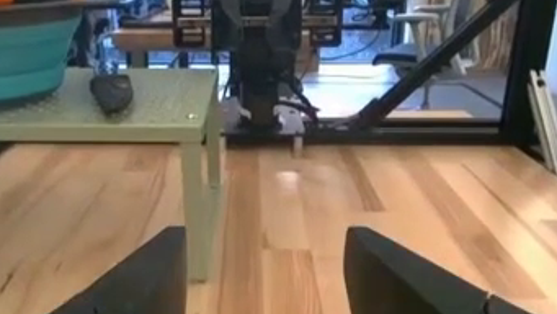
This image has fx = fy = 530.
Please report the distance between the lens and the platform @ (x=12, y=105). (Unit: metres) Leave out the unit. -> 0.41
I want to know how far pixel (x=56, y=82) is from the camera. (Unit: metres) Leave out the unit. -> 0.44
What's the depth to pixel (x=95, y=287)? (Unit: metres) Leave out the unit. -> 0.07
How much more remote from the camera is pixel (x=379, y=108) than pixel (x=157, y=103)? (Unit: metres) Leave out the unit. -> 0.33
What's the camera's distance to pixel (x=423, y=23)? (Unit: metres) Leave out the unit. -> 3.18
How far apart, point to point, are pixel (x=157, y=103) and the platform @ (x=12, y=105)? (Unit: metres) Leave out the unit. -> 0.12
